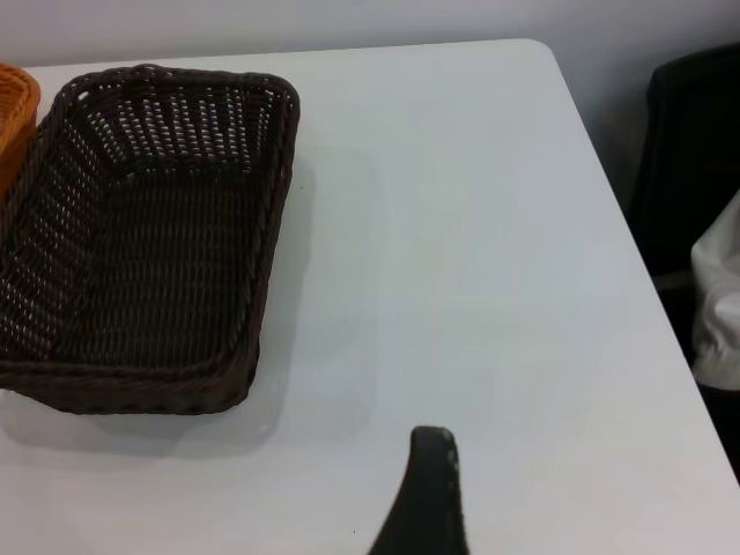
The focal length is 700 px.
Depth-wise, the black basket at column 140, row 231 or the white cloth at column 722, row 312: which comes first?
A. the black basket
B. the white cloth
A
